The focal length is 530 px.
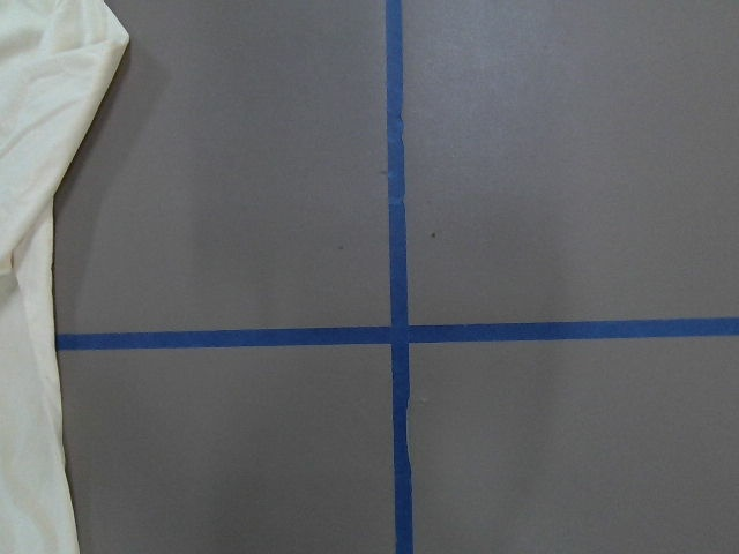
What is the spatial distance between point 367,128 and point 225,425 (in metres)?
0.194

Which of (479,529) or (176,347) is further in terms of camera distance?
(176,347)

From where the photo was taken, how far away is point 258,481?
0.306 meters

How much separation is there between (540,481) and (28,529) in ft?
0.965

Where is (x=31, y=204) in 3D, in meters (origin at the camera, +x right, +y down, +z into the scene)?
(-0.198, -0.041, 0.310)

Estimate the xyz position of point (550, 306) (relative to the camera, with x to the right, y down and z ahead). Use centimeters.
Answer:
(10.2, 1.8, 30.3)

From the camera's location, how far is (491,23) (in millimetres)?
321

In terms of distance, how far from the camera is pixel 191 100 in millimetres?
331

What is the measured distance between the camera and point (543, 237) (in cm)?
30.7

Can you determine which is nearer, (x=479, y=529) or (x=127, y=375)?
(x=479, y=529)

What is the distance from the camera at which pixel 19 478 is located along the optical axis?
0.997ft

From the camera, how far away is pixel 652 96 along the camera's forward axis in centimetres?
30.9

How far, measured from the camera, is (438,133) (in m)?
0.317

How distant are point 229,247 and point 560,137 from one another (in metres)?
0.206

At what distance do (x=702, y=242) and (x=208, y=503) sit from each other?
31.7 cm

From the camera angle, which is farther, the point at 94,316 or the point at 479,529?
the point at 94,316

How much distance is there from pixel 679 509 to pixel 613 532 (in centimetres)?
3.7

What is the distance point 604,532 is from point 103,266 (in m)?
0.326

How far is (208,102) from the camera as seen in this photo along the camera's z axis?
33.0 centimetres

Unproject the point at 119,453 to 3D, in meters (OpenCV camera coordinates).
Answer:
(-0.147, 0.104, 0.312)

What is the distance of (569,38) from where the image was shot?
316mm
